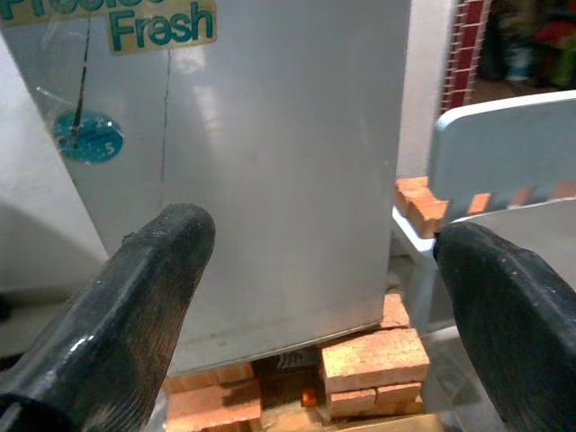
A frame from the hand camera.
which is nearer, the spot at pixel [477, 17] or the spot at pixel [111, 26] -> spot at pixel [111, 26]
From the camera, how far is the spot at pixel [542, 120] in inches? Just the number. -> 22.6
The spot at pixel [126, 243] and the spot at pixel [312, 59]: which of them is farther from the lens? -> spot at pixel [312, 59]
in the picture how much farther away the spot at pixel [85, 125] is than the spot at pixel [159, 364]
I need it in inches. Just the number. -> 12.7
Tell me how far it is between the spot at pixel [542, 120] and the spot at pixel [111, 26]. I need it in inches. Just the number. -> 24.5
what is distance between the spot at pixel [159, 364] and the spot at pixel [477, 17]
I need it in inches. Just the number. -> 37.0
